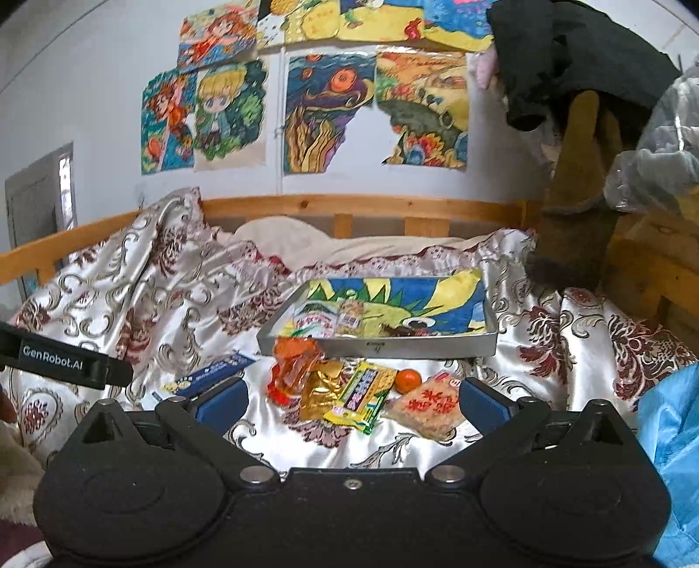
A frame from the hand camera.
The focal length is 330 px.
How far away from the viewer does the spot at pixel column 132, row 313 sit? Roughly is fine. 47 centimeters
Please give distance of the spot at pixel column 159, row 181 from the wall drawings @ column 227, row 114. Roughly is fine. 34 centimeters
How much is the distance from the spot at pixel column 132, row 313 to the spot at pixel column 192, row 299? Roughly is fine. 12 centimeters
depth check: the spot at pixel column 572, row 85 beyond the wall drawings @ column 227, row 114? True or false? False
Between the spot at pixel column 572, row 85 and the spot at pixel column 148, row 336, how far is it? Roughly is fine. 82 centimeters
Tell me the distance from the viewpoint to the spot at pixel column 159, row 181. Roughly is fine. 93 centimeters
